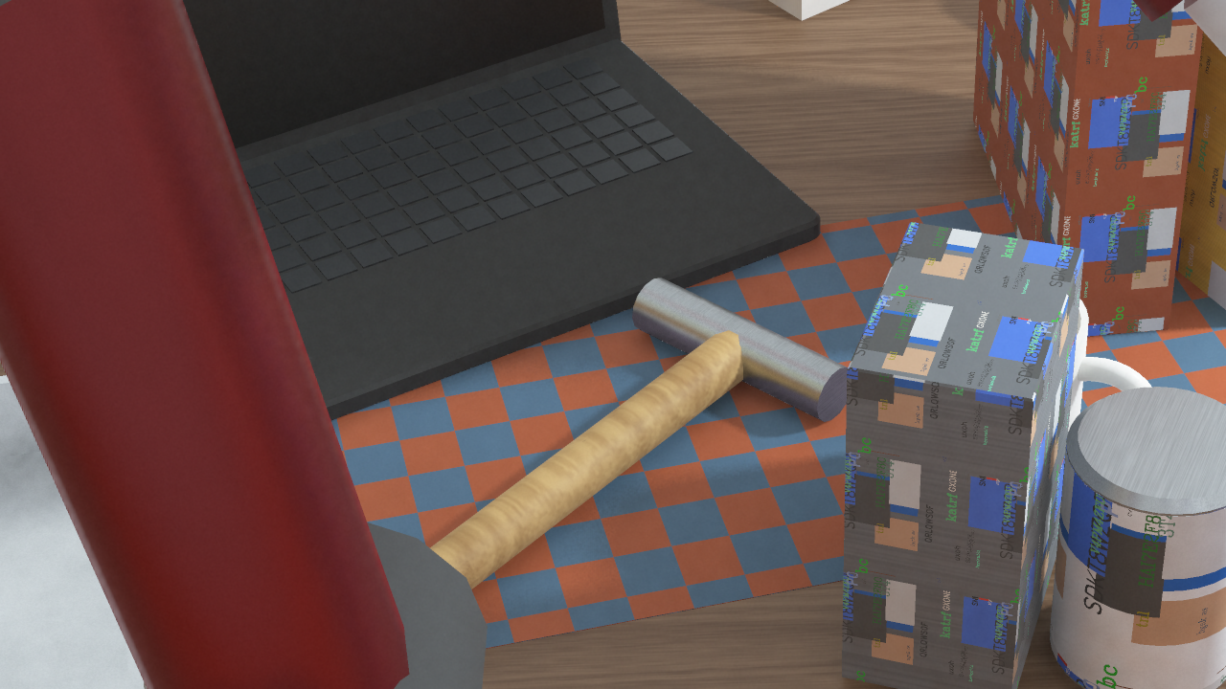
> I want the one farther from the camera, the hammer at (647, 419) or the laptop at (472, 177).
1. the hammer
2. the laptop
2. the laptop
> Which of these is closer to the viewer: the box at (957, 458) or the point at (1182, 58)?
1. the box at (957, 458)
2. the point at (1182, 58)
1. the box at (957, 458)
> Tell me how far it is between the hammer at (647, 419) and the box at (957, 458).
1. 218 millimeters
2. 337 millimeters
1. 218 millimeters
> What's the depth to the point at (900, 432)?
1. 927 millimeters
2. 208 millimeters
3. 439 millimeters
1. 927 millimeters
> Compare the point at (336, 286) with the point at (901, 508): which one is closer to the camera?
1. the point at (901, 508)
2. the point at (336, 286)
1. the point at (901, 508)
